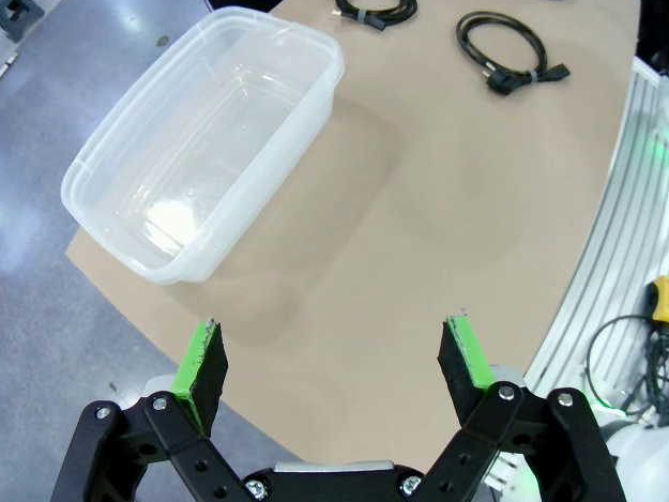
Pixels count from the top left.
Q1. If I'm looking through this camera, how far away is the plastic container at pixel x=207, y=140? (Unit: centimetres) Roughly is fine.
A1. 49

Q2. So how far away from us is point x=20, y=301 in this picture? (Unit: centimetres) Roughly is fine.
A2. 140

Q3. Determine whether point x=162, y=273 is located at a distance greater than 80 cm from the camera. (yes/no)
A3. No.

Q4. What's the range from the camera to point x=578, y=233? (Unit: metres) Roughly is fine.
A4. 0.44

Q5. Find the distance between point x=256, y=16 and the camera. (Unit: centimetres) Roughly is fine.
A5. 42

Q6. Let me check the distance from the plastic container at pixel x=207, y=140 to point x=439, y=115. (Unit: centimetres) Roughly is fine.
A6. 32

